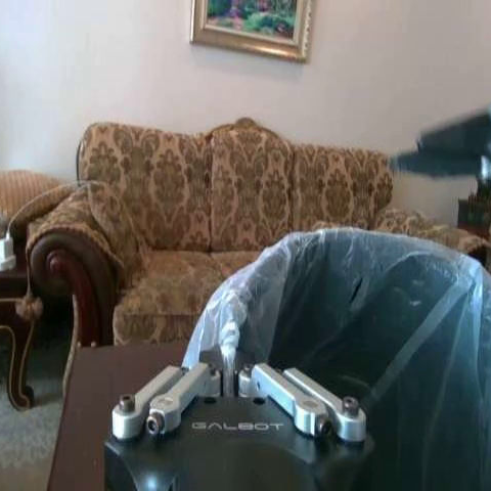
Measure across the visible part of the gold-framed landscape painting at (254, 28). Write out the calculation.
Actual span ≈ 81.2 cm
Edges: (191, 26), (308, 31)
Span in the image = √((308 − 191)² + (31 − 26)²) = 117 px
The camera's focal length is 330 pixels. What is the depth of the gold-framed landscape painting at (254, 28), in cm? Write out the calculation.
Depth = focal length × actual span / span in the image = 330 × 81.2 / 117 = 229.0 cm
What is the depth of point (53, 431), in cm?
136.9
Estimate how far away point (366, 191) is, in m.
2.253
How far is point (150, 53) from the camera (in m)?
2.103
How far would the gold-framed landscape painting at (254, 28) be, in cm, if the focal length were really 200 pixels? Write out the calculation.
Depth = focal length × actual span / span in the image = 200 × 81.2 / 117 = 138.8 cm
